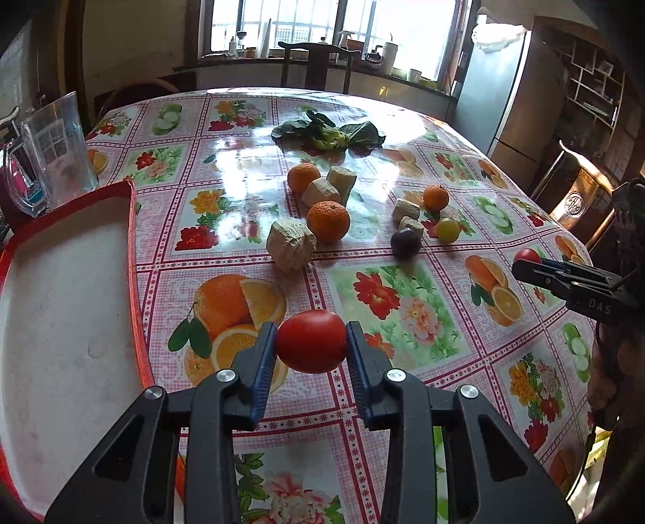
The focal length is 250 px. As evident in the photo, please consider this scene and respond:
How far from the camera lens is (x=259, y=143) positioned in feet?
1.081

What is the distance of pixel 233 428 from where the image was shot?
6.4 centimetres

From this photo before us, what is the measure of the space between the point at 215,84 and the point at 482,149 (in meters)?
1.708

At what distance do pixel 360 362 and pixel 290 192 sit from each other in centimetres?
21.2

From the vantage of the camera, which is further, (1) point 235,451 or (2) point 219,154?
(2) point 219,154

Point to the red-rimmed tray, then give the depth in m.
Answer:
(129,225), 0.163 m

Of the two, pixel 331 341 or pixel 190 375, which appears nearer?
pixel 331 341

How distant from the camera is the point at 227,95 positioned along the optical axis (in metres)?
0.369

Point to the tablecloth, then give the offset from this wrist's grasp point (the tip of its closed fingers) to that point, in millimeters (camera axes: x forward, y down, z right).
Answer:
(403, 306), offset (52, -2, 73)

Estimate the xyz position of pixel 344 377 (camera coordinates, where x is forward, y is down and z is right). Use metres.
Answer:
(0.141, 0.070, 0.021)

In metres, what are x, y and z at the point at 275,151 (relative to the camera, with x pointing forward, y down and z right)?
(0.322, -0.159, -0.048)

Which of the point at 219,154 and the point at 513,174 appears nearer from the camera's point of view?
the point at 219,154

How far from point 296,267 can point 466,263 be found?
7.10 inches

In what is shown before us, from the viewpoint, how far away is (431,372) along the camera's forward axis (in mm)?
147

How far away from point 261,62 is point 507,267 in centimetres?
158.3

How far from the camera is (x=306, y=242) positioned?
0.179 metres

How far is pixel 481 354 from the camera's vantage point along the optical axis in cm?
15.7

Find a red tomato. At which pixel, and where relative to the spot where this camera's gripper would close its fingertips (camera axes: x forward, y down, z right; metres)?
[311,342], offset (-0.027, -0.001, 0.001)

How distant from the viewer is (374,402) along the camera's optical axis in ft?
0.227

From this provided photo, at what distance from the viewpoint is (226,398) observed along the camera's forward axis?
0.229 ft
